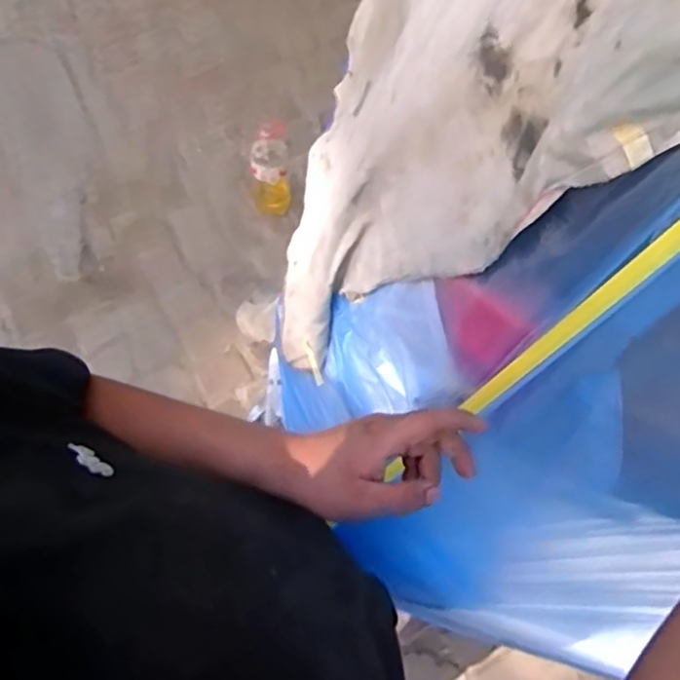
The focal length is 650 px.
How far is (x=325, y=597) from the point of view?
453mm

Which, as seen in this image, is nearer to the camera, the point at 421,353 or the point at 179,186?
the point at 421,353

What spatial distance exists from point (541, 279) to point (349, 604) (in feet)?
0.92

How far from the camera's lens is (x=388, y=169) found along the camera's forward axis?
0.61m

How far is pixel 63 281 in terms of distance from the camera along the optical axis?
1853 millimetres

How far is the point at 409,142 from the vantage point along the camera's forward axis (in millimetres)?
586

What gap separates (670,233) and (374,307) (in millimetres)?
307

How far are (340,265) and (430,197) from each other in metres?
0.17

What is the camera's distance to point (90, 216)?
1944 mm

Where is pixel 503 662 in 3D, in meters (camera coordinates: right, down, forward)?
(0.358, 0.708, 1.432)

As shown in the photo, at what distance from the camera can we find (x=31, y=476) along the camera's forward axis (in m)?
0.32

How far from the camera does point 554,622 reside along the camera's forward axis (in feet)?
2.74

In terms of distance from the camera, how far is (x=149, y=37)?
2.24m

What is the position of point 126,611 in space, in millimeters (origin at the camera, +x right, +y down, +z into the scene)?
(-95, 120, 289)

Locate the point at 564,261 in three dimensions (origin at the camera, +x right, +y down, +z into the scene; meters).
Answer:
(0.161, -0.056, 0.469)

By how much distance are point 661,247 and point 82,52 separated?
2.30 metres

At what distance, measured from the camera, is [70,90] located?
216.0 centimetres

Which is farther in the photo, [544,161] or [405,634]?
[405,634]

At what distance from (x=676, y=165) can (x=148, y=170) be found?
1.85 m

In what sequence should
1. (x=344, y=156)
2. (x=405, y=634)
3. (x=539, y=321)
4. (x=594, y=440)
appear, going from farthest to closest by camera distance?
1. (x=405, y=634)
2. (x=344, y=156)
3. (x=594, y=440)
4. (x=539, y=321)

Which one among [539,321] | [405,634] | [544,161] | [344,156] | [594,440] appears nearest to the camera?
[544,161]

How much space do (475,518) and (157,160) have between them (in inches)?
65.12

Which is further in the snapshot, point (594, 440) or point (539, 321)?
point (594, 440)
